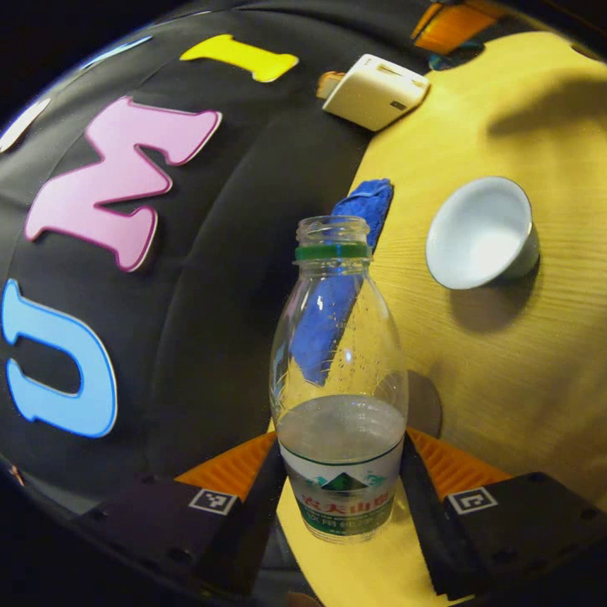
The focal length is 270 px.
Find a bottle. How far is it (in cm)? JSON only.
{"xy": [337, 389], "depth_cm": 8.7}
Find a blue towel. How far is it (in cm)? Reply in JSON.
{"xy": [314, 340], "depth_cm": 8.7}
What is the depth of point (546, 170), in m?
0.128
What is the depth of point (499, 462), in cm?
11.0
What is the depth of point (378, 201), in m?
0.321
